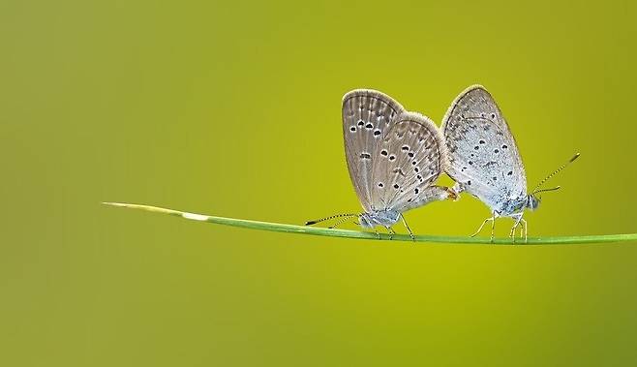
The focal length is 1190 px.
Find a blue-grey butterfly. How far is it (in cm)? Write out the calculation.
Location: (489, 159)
Opposite edges: (460, 93), (526, 238)
Span in the image = √((526 - 460)² + (238 - 93)²) = 159 px
Physical span ≈ 1.5 cm
Distance from the camera = focal length · physical span / span in the image = 1190 · 1.5 / 159 = 11.2 cm
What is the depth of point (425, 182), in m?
0.112
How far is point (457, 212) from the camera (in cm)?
14.1
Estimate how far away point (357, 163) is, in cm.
11.2
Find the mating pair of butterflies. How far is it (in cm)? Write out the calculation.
Location: (428, 153)
Opposite edges: (345, 147), (561, 168)
Span in the image = √((561 - 345)² + (168 - 147)²) = 217 px
Physical span ≈ 2.1 cm
Distance from the camera = focal length · physical span / span in the image = 1190 · 2.1 / 217 = 11.5 cm
